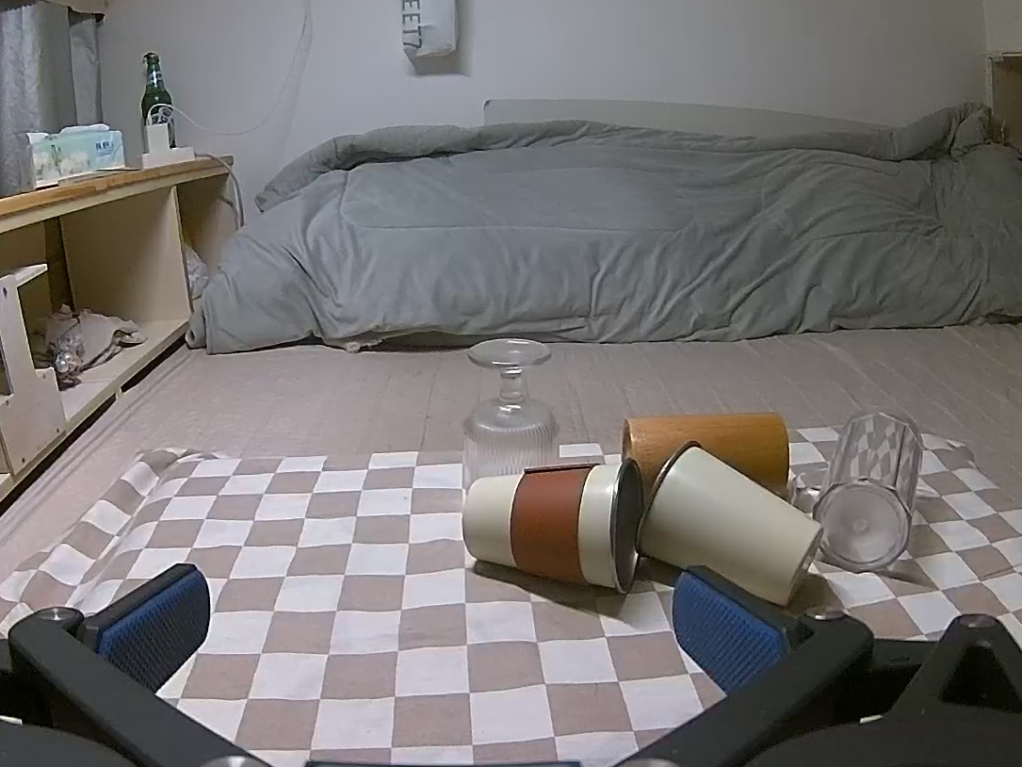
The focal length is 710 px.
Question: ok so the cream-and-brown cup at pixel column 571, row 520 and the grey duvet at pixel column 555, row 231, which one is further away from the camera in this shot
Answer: grey duvet

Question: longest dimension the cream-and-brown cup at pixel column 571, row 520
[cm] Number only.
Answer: 11.1

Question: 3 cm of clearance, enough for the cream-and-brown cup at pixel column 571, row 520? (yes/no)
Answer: No.

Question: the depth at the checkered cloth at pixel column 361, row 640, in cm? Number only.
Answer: 40.0

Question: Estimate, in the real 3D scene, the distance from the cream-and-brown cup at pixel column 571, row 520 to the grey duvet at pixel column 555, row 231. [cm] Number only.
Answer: 84.9

